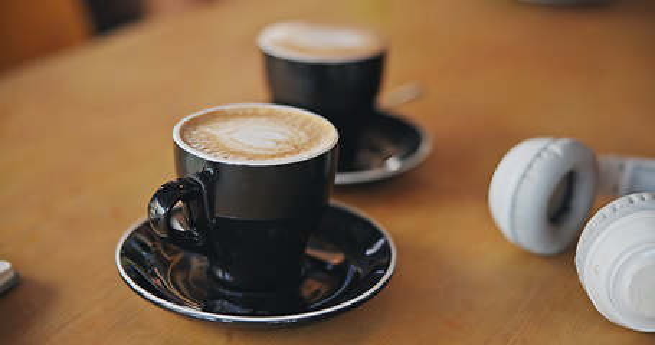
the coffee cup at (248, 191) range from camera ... 55.4 centimetres
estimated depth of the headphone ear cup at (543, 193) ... 60.7 centimetres
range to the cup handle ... 57.0 centimetres
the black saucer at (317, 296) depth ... 58.6 centimetres
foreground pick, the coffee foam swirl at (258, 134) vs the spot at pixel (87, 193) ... the coffee foam swirl at (258, 134)
